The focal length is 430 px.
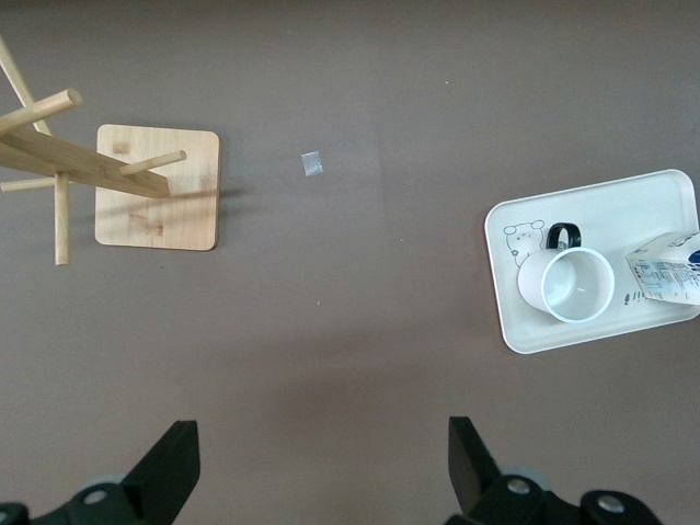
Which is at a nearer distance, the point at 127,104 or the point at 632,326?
the point at 127,104

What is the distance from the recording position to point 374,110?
583 mm

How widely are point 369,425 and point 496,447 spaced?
7.47 inches

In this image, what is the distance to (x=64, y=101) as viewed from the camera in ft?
0.810

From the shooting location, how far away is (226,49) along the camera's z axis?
573 mm

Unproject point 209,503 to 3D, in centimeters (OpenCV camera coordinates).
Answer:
(-20.2, 34.7, 60.3)

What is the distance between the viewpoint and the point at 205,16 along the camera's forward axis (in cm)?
57.1

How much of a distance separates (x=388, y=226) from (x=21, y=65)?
53.3cm

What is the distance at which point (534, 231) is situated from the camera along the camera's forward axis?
59.8cm

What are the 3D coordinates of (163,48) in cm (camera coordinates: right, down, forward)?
(-25.0, -28.7, 57.1)

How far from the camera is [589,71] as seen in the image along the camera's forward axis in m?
0.590

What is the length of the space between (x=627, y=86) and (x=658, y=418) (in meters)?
0.485

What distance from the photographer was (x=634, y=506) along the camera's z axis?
92mm

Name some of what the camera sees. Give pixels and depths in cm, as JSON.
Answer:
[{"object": "small scrap", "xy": [313, 163], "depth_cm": 58.4}, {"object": "tray", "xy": [525, 330], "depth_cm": 60.3}]

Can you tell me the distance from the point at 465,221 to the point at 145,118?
0.460 m

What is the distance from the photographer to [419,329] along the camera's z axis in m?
0.600
